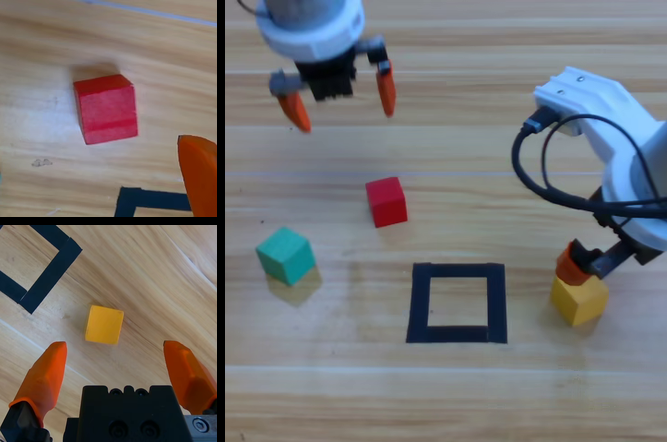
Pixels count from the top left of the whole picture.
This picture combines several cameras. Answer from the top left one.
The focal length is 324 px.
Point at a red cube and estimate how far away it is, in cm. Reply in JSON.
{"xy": [106, 109], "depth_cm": 23.3}
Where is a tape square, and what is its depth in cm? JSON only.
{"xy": [135, 199], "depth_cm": 30.9}
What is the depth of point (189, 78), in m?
0.268
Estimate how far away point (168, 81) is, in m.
0.268
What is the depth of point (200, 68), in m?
0.266
